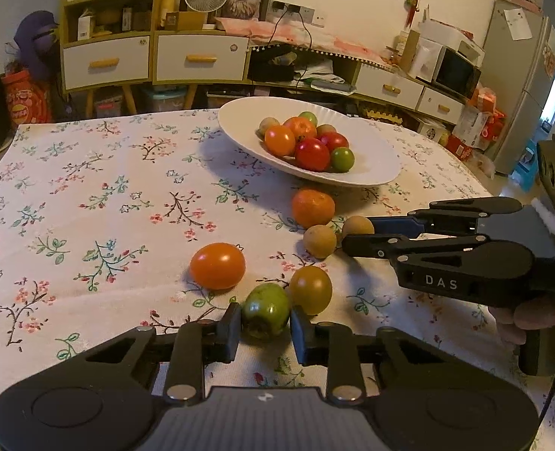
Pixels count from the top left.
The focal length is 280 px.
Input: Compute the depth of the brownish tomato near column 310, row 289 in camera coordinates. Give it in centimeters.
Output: 16.9 centimetres
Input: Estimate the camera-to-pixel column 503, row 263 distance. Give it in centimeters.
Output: 11.1 centimetres
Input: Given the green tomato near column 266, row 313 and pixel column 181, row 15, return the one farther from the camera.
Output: pixel column 181, row 15
